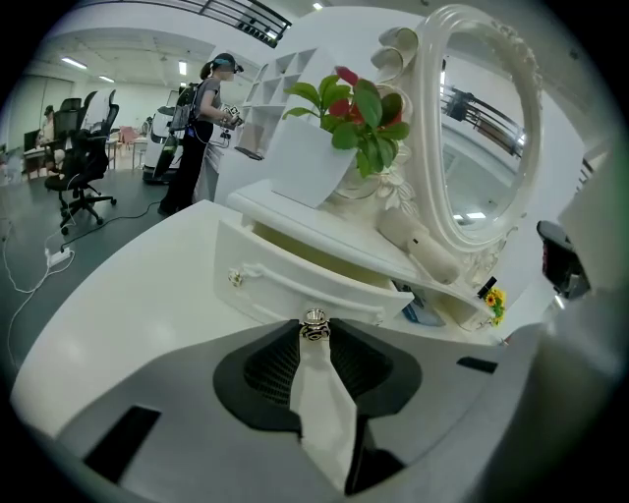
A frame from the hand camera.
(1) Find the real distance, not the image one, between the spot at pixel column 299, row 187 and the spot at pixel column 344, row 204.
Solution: 10.6 centimeters.
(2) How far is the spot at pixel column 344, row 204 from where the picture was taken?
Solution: 21.6 centimeters.
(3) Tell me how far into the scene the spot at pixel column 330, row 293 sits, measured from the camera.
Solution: 11.2 centimeters.
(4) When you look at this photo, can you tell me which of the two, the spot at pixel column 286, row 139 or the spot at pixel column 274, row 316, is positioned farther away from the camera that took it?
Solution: The spot at pixel column 274, row 316.
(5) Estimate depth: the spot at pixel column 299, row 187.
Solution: 12.9 centimeters.
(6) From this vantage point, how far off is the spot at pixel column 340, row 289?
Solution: 10.9 centimeters.
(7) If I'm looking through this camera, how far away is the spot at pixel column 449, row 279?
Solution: 11.2 centimeters.
